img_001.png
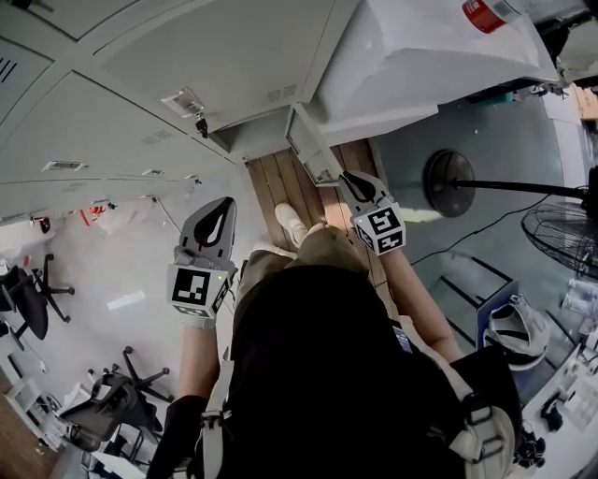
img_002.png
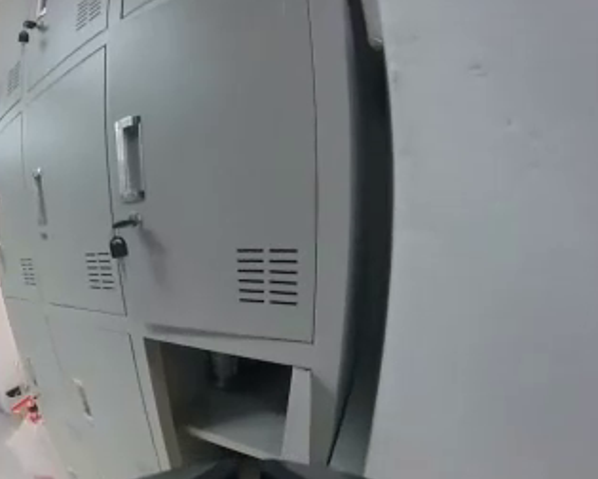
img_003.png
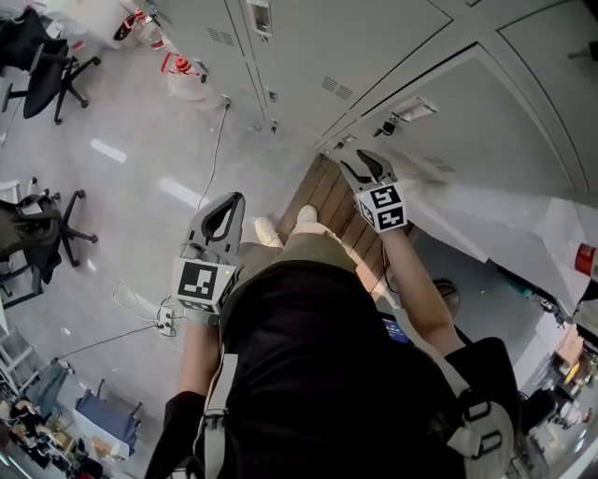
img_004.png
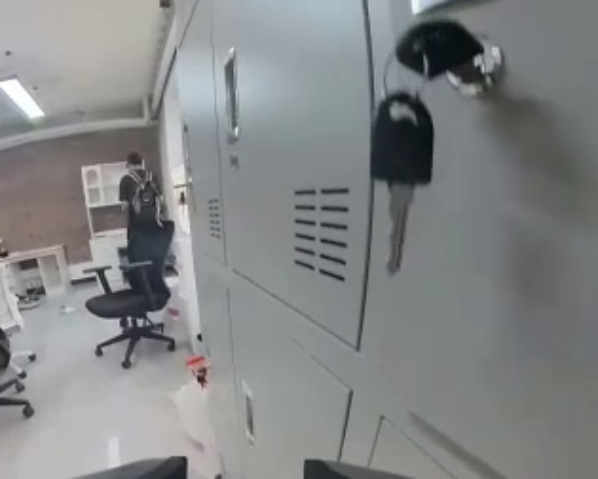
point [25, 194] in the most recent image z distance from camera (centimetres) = 336
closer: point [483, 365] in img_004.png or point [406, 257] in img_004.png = point [483, 365] in img_004.png
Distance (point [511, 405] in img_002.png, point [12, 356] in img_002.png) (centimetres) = 230
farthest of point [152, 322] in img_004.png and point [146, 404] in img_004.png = point [152, 322] in img_004.png
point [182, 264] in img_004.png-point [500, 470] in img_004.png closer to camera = point [500, 470] in img_004.png
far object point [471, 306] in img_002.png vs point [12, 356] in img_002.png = point [12, 356] in img_002.png
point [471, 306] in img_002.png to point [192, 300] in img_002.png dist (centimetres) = 29
